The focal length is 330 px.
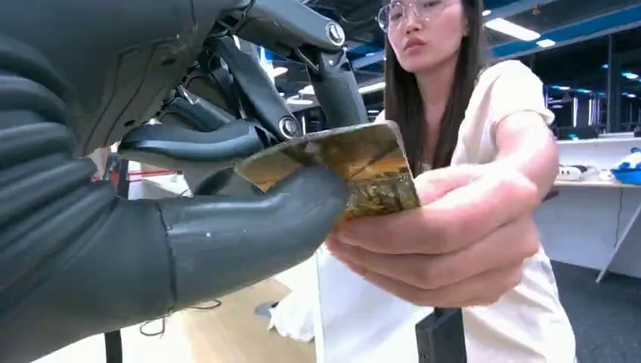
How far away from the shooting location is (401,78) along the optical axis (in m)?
0.576

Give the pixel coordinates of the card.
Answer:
(341, 170)

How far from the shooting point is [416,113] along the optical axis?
0.589m

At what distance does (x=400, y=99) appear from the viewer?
586 mm

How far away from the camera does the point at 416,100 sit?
0.585 m
